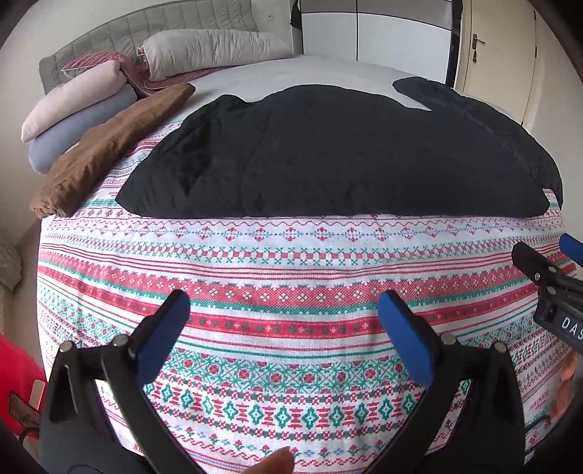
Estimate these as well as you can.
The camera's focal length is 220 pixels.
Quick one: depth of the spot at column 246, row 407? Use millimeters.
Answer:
Roughly 121mm from the viewpoint.
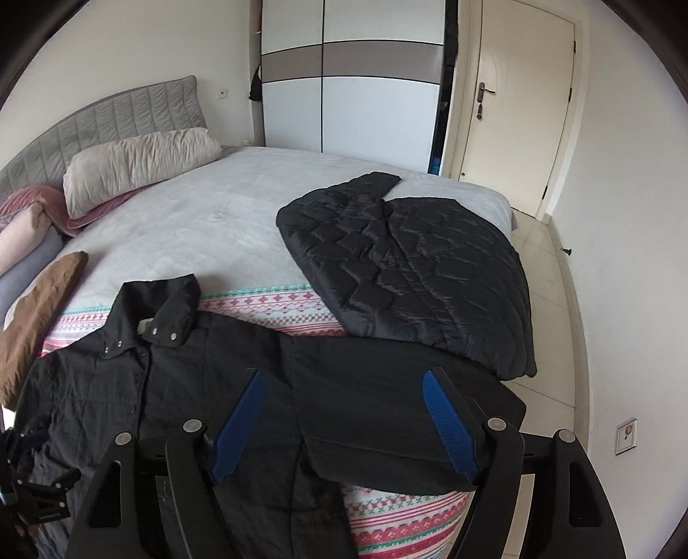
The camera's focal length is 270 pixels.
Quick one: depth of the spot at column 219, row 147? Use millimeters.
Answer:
Roughly 1173mm from the viewpoint.
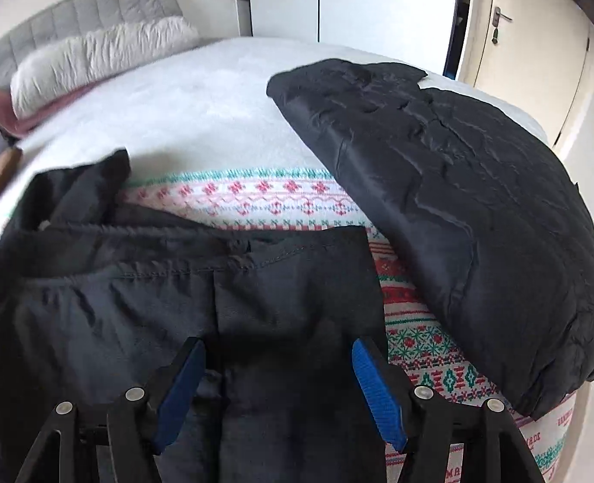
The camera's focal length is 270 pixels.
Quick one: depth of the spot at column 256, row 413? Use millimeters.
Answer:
Roughly 114mm from the viewpoint.
